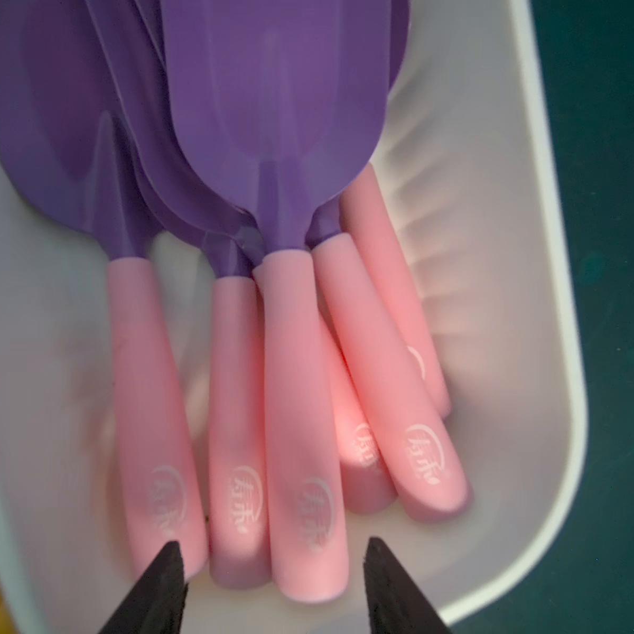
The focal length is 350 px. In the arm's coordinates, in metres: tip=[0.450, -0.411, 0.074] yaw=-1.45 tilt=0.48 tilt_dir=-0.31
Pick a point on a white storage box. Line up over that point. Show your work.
White storage box: at (541, 329)
Going straight down, the gripper lands at: (263, 499)
Offset right in the picture: about 0.081 m
Offset up in the picture: about 0.051 m
Picture right, in the arm's axes = (cos(yaw), sin(yaw)) = (cos(-1.45), sin(-1.45)) = (0.121, -0.993)
Picture up, in the arm's axes = (-sin(yaw), cos(yaw)) = (0.993, 0.121)
Move = offset right * picture right + offset up * picture up = 0.081 * (0.121, -0.993) + 0.051 * (0.993, 0.121) = (0.060, -0.074) m
Target = tip + move = (0.450, -0.411) + (0.060, -0.074) = (0.510, -0.485) m
Distance to move = sqrt(0.060^2 + (-0.074)^2) = 0.095 m
Lined up before moving (within 0.02 m)? 0.095 >= 0.02, so no
